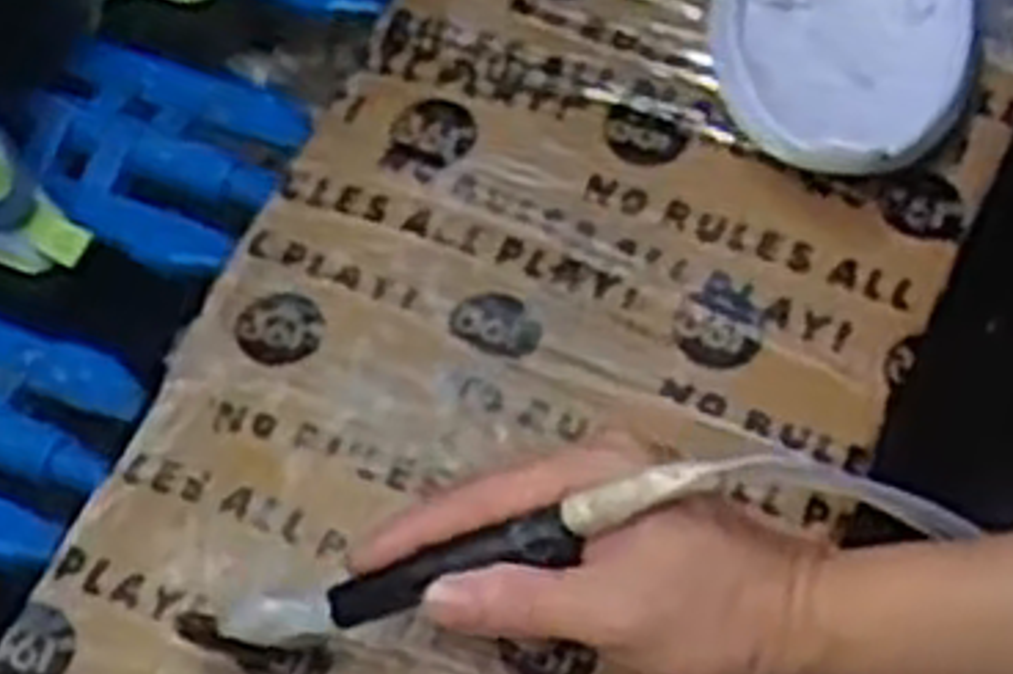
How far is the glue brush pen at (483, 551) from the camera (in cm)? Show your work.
Edges: (190, 639), (729, 469)
Physical span across the line of sight ≈ 17.8 cm
Apparent span = √((729 - 190)² + (639 - 469)²) = 565 px
Focal length ≈ 1910 px
Distance = focal length × physical span / apparent span = 1910 × 17.8 / 565 = 60.2 cm
